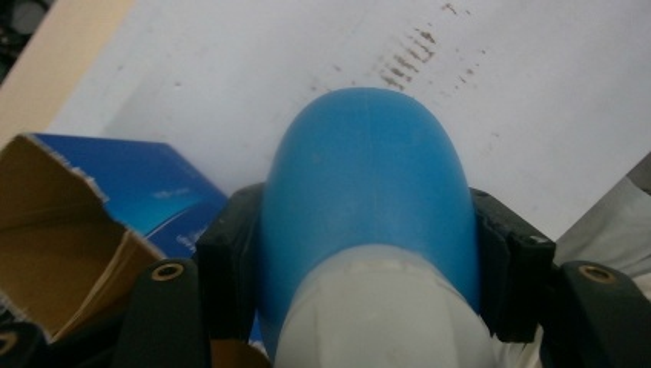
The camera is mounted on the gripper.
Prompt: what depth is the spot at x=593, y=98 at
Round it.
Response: The depth is 0.32 metres.

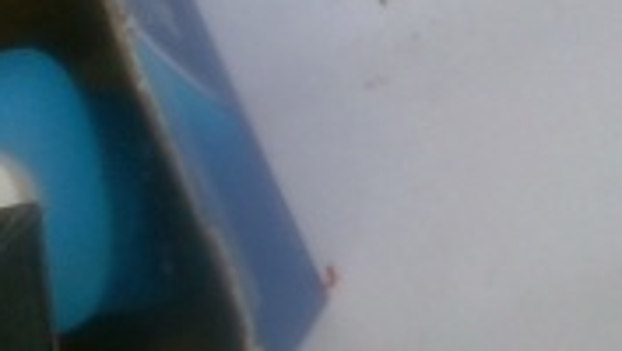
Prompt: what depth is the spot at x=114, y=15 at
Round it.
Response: The depth is 0.20 metres.

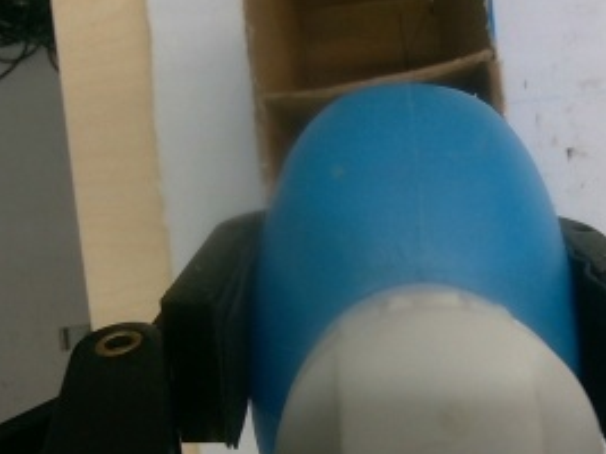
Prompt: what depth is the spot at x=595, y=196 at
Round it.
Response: The depth is 0.33 metres.

